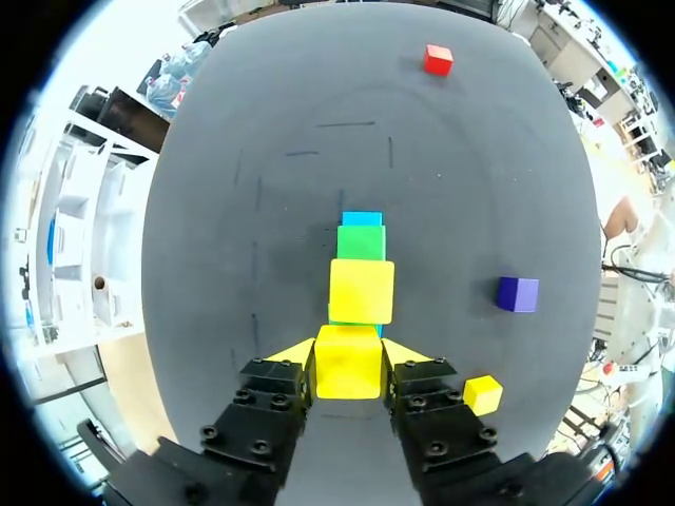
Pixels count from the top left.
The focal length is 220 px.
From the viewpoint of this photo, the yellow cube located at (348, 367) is 3.6 inches away.
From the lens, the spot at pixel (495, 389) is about 5.8 inches away.
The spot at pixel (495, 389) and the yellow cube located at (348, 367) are 6.5 inches apart.
